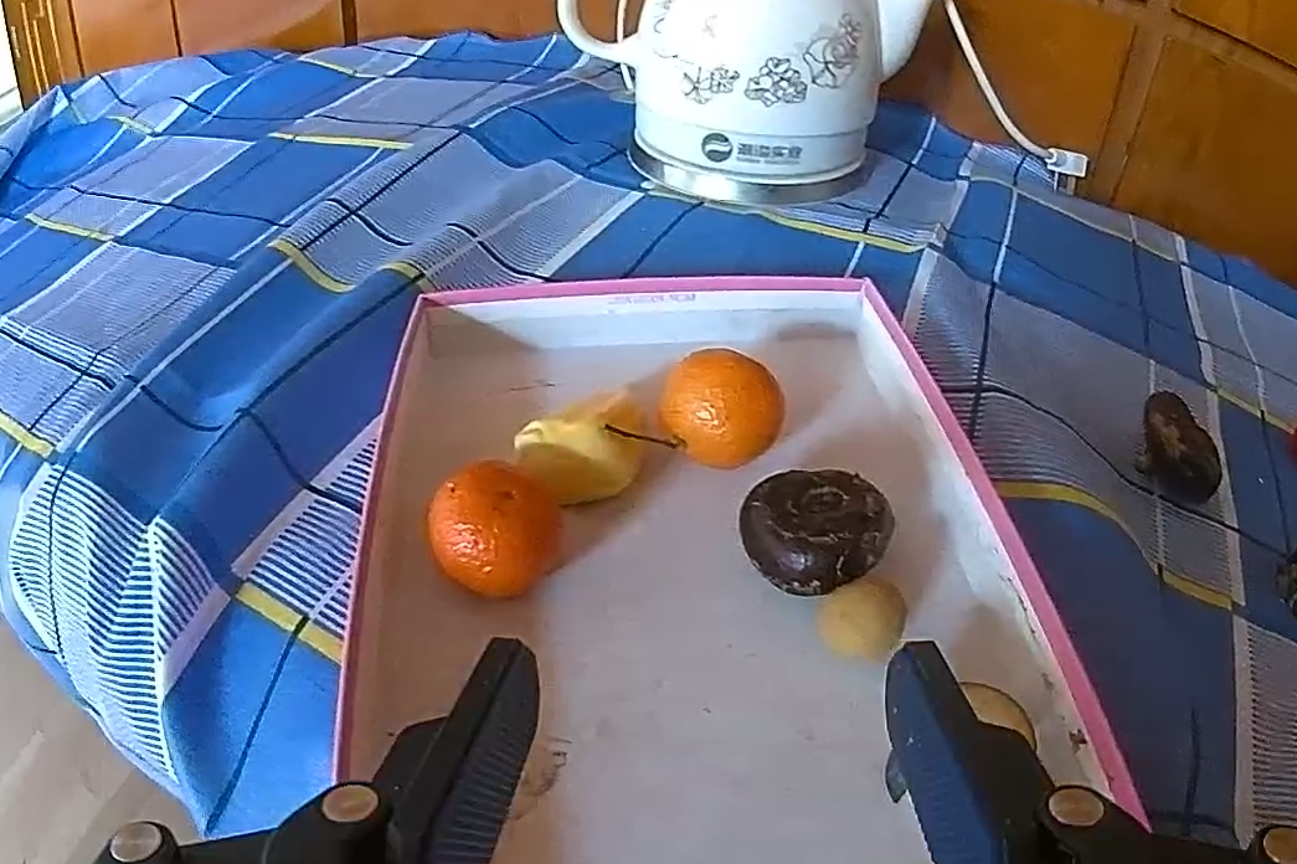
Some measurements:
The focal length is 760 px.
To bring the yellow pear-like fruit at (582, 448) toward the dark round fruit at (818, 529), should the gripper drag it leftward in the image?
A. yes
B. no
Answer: B
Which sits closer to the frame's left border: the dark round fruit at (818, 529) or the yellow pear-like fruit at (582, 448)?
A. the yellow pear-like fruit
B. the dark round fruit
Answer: A
